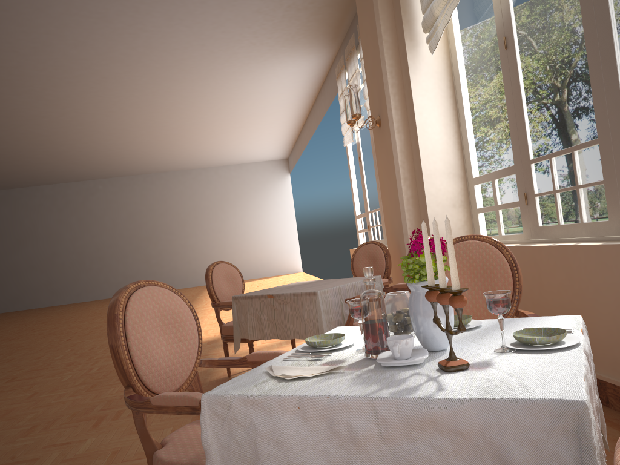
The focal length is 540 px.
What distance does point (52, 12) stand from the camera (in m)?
6.19

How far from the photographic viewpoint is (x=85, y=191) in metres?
17.9

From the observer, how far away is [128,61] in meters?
7.97

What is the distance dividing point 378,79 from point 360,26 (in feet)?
2.29

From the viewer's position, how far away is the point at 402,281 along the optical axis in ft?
15.1

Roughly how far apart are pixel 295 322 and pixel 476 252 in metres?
1.59

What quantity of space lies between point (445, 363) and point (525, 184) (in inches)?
101

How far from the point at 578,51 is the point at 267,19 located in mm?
5194

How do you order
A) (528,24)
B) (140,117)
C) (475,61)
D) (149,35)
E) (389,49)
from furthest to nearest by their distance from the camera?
(140,117) → (149,35) → (389,49) → (475,61) → (528,24)

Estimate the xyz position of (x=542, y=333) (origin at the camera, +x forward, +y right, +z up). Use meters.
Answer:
(1.30, 0.56, -0.23)

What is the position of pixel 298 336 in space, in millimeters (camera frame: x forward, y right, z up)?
(3457, -72, -627)

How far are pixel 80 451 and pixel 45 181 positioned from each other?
1606 cm

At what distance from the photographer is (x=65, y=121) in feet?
35.0

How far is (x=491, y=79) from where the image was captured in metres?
3.66

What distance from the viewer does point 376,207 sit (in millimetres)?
7159

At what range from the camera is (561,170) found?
3013mm

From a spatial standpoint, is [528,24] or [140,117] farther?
[140,117]

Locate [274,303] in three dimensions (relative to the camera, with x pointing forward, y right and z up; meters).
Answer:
(3.57, -0.24, -0.43)

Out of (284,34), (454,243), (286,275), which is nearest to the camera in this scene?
(454,243)

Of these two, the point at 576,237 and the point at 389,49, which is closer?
the point at 576,237

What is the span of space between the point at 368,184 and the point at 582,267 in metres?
4.89

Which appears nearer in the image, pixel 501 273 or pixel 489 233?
pixel 501 273

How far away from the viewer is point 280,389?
3.81 ft
